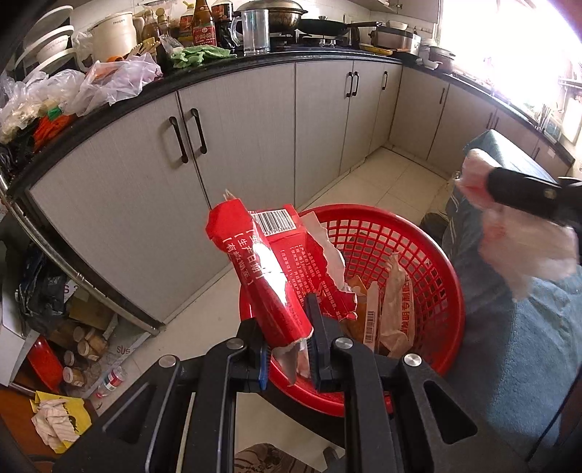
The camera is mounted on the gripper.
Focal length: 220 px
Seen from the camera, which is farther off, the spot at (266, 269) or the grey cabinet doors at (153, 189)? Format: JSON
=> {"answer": "grey cabinet doors"}
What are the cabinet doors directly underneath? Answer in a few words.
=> The dark countertop
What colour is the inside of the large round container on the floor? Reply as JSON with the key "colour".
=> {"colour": "red"}
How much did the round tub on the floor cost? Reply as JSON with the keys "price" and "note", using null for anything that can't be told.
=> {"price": null, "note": "The photo doesn't show what the tub cost."}
